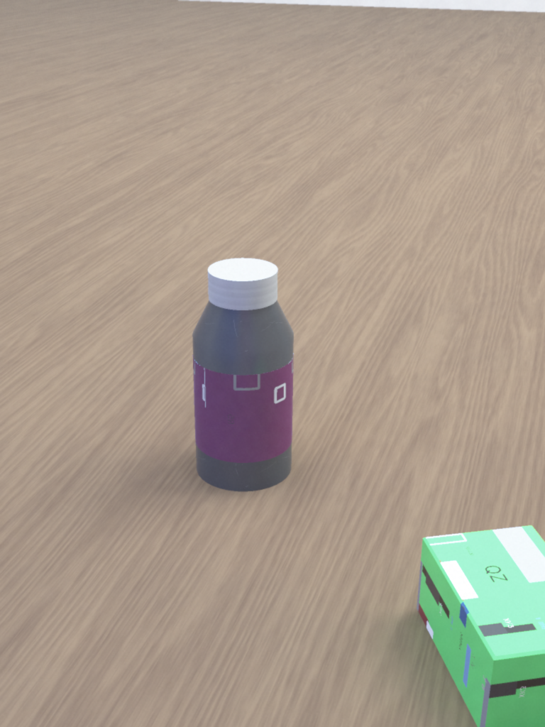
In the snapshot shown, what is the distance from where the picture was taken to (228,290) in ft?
1.337

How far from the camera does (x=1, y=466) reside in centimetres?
45.7

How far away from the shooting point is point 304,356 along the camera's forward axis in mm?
575

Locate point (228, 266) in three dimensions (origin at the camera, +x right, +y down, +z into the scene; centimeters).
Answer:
(-1.9, -4.2, 42.1)

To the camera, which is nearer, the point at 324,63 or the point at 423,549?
the point at 423,549

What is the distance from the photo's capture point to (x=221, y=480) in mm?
439

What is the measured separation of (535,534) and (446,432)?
14.1cm

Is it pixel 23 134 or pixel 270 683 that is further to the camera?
pixel 23 134

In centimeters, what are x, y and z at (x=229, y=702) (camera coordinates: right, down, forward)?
(-1.4, 11.2, 32.1)

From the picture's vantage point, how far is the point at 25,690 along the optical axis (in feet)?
1.066

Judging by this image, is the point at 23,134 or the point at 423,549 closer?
the point at 423,549

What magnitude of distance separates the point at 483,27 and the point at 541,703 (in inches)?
89.43

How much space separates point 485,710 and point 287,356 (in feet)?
0.573

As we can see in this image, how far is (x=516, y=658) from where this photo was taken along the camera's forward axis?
11.60 inches

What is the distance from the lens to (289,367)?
0.427 meters

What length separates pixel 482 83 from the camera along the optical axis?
153.8 centimetres

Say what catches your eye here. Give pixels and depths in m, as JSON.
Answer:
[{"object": "bottle", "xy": [243, 379], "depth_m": 0.415}]

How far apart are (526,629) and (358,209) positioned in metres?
0.604
